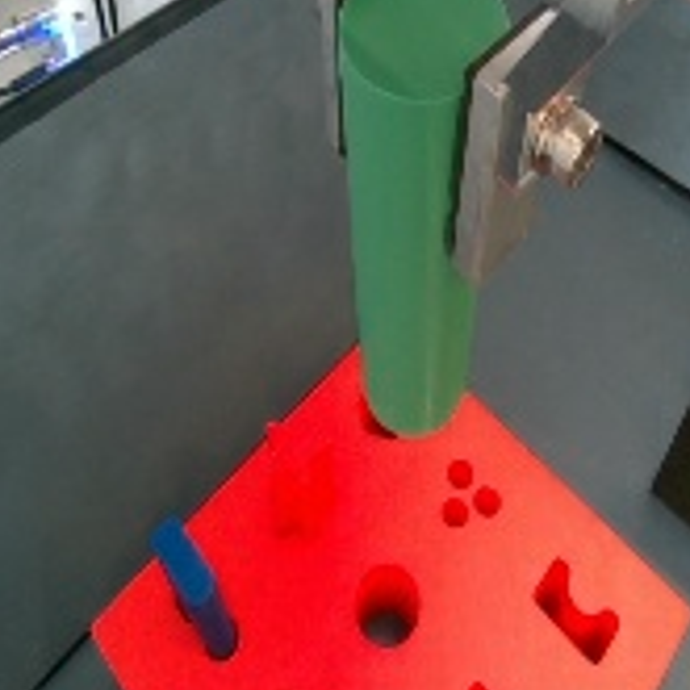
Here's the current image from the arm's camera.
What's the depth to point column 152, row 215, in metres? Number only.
0.420
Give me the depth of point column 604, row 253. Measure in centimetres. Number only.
54.0
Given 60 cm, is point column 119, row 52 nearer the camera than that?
Yep.
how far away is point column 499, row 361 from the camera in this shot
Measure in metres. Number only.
0.491
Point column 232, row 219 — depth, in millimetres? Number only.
446
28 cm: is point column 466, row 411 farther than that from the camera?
Yep.
